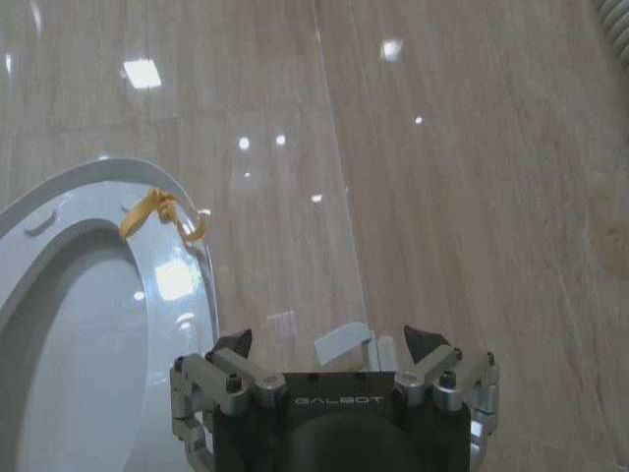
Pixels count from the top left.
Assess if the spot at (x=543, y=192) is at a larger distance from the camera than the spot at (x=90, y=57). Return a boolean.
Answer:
false
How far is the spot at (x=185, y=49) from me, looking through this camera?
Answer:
0.876 m
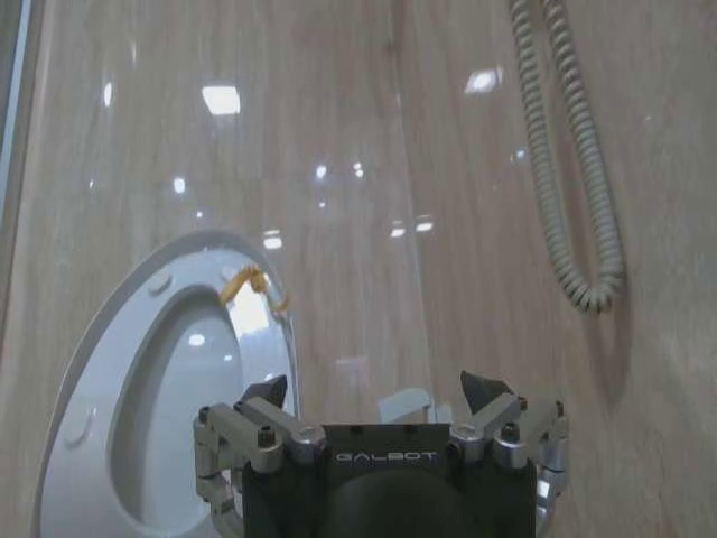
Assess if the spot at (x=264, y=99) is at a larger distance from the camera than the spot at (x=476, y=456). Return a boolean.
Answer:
true
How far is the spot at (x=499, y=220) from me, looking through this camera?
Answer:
0.499 m
